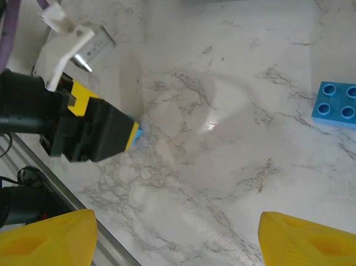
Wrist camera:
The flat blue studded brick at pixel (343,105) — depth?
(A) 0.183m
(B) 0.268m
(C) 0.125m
(A)
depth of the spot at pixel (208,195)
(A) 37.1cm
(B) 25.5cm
(B)
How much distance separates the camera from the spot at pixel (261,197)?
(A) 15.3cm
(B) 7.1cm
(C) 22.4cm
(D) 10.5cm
(C)
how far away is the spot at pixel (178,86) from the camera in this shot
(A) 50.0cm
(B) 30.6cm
(B)
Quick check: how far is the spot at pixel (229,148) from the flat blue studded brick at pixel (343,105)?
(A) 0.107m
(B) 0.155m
(A)
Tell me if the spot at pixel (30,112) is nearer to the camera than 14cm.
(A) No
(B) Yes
(A)
